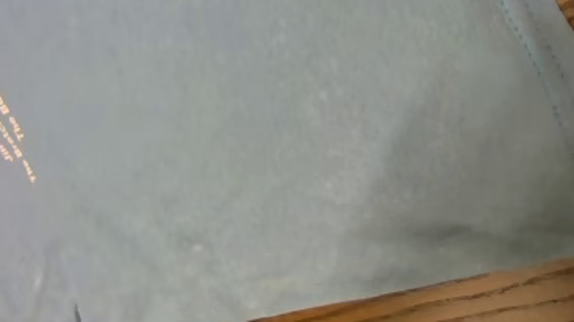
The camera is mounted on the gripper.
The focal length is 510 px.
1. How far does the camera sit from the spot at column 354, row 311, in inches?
8.5 inches
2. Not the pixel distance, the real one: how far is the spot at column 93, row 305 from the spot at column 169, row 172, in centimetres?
10.9 centimetres
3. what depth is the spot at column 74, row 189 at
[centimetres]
27.3 centimetres
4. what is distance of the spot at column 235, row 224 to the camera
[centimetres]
23.2 centimetres
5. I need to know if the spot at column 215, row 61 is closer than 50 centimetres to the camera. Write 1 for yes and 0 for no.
1
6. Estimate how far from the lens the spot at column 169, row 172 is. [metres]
0.240 metres
